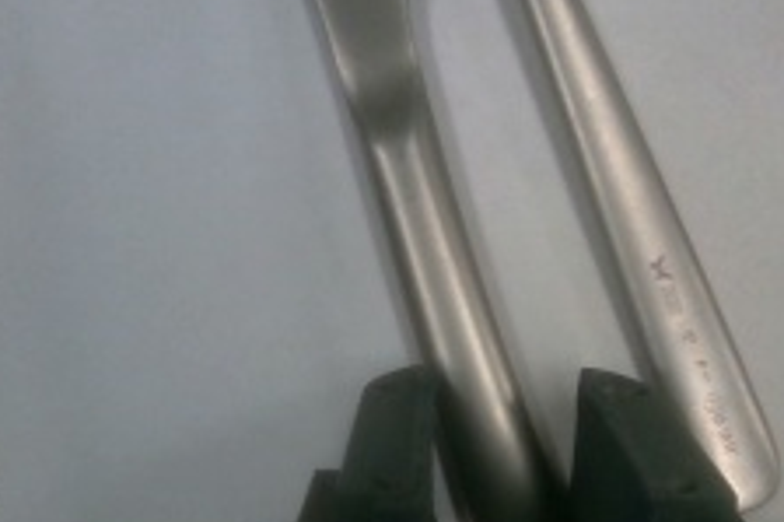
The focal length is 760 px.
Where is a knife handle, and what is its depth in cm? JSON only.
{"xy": [673, 310], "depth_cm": 11.3}
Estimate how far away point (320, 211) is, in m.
0.11
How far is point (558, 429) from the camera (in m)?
0.09
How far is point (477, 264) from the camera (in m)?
0.10
